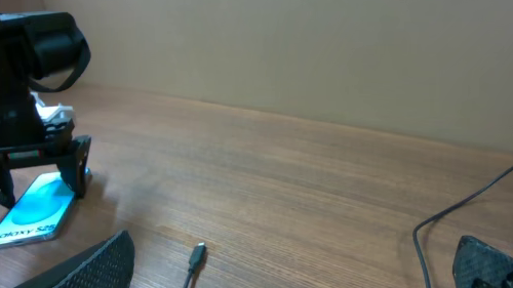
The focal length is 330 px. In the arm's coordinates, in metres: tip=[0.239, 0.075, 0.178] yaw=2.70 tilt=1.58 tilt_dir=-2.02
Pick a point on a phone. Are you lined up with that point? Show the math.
Phone: pixel (32, 222)
Where the gripper would land if it went straight down: below the picture
Error right in the picture: about -0.293 m
Error up in the picture: about 0.221 m
Picture right, in the arm's axes = (cos(yaw), sin(yaw)) = (cos(2.70), sin(2.70)) = (-0.904, 0.427)
Picture up, in the arm's axes = (-sin(yaw), cos(yaw)) = (-0.427, -0.904)
Move = error right * picture right + error up * picture up = -0.293 * (-0.904, 0.427) + 0.221 * (-0.427, -0.904) = (0.171, -0.325) m
Target = tip + move = (0.239, 0.075) + (0.171, -0.325) = (0.410, -0.250) m
Distance to move = sqrt(0.171^2 + (-0.325)^2) = 0.367 m
Lined up (within 0.02 m)? 0.367 >= 0.02, so no
